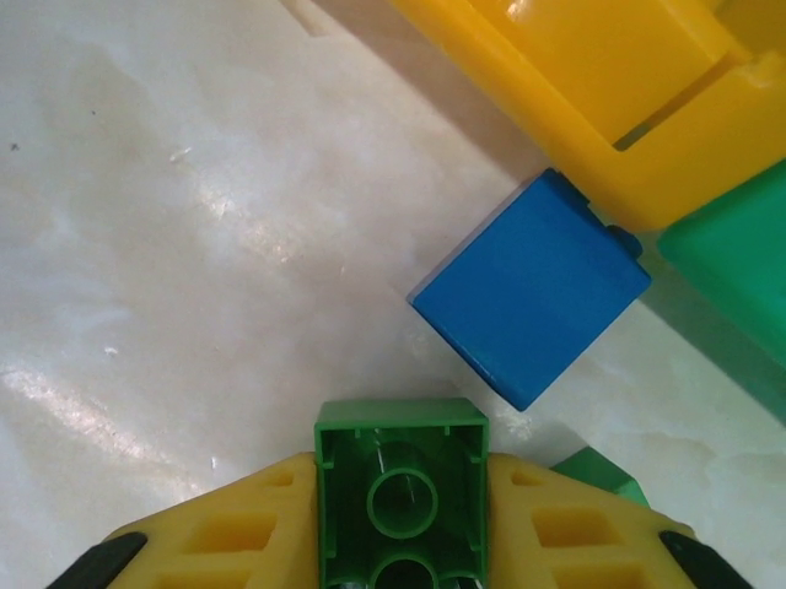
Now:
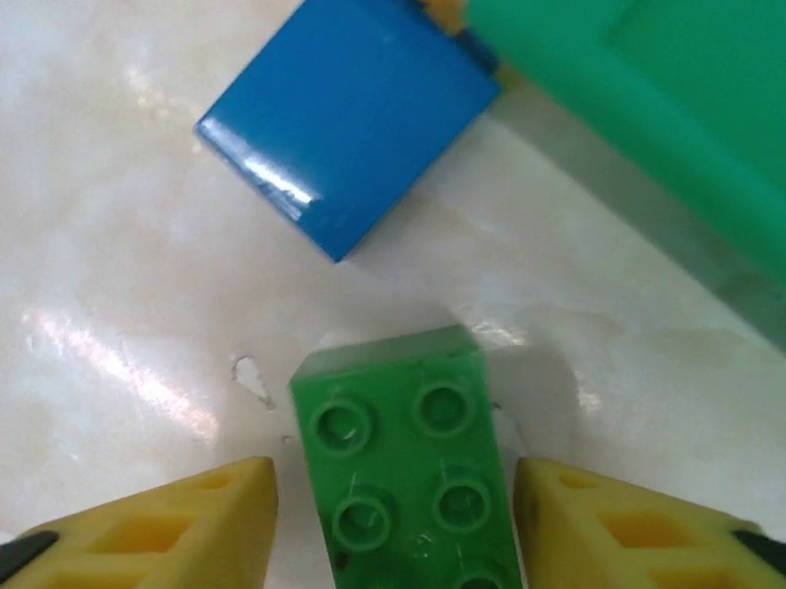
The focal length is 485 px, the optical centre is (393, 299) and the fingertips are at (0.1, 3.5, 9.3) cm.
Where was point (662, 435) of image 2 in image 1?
[746, 542]
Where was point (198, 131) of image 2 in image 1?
[413, 306]
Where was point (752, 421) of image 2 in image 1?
out of view
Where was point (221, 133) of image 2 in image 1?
[432, 309]
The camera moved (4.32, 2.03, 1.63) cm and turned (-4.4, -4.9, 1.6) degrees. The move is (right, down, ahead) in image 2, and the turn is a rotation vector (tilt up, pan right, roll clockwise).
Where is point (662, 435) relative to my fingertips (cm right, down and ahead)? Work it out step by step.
Match in image 1: (746, 542)
Lens distortion: small
Corrected for the turn = (746, 542) rotated by (4.4, 4.9, -1.6) degrees = (806, 501)
Parallax in x = 806 - 662 = 144 px
Pixels from centre = 806 - 393 = 413 px
Depth = (focal length · move right - pixels from centre · move ahead) / parallax = (485 · 4.32 - 413 · 1.63) / 144 = (2095.2 - 673.19) / 144 = 1422.01 / 144 = 9.9 cm
Right of the camera = (x - centre x) · depth / focal length = (662 - 393) · 9.9 / 485 = 5.5 cm
Down from the camera = (y - centre y) · depth / focal length = (435 - 299) · 9.9 / 485 = 2.8 cm
From the fingertips = (right, down, depth) - fingertips = (5.5, 2.8, 9.9) - (0.1, 3.5, 9.3) = (5.4, -0.7, 0.6) cm
Between the fingers? no
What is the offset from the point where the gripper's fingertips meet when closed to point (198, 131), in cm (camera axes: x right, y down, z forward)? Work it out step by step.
Match in image 1: (413, 306)
Lens distortion: small
Corrected for the turn = (413, 306) rotated by (4.4, 4.9, -1.6) degrees = (455, 267)
Parallax in x = 455 - 198 = 257 px
Pixels from centre = 455 - 393 = 62 px
Depth = (focal length · move right - pixels from centre · move ahead) / parallax = (485 · 4.32 - 62 · 1.63) / 257 = (2095.2 - 101.06) / 257 = 1994.14 / 257 = 7.8 cm
Right of the camera = (x - centre x) · depth / focal length = (198 - 393) · 7.8 / 485 = -3.1 cm
Down from the camera = (y - centre y) · depth / focal length = (131 - 299) · 7.8 / 485 = -2.7 cm
From the fingertips = (right, down, depth) - fingertips = (-3.1, -2.7, 7.8) - (0.1, 3.5, 9.3) = (-3.2, -6.2, -1.5) cm
Between the fingers? no
